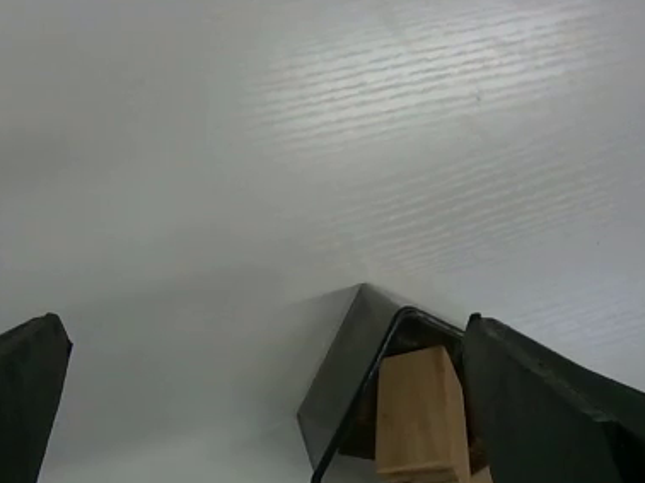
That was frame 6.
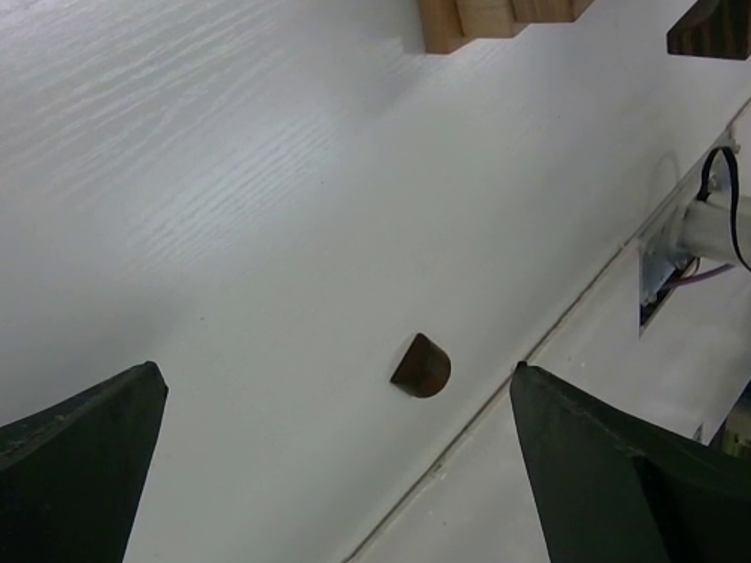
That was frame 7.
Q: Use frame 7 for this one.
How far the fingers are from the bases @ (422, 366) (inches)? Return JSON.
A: {"estimate_in": 8.3}
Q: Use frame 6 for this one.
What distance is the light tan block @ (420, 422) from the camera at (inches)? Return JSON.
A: {"estimate_in": 10.1}
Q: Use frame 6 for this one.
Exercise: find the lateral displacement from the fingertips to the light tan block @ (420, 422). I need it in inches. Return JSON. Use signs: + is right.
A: {"right_in": 2.2}
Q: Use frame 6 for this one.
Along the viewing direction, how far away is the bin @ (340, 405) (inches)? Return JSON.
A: {"estimate_in": 10.3}
